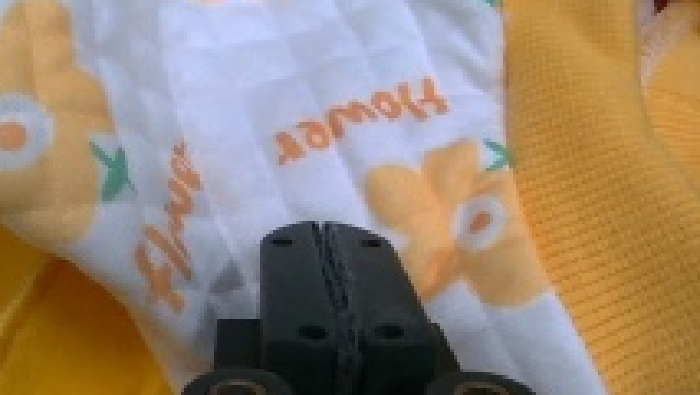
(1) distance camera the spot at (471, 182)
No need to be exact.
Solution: 10 cm
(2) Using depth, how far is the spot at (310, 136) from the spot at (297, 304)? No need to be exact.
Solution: 3 cm
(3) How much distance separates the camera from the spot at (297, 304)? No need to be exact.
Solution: 8 cm
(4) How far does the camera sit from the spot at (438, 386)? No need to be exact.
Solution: 7 cm
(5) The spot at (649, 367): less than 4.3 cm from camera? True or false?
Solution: False
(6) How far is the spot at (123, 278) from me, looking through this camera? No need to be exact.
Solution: 8 cm
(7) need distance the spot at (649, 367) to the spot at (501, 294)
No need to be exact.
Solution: 2 cm
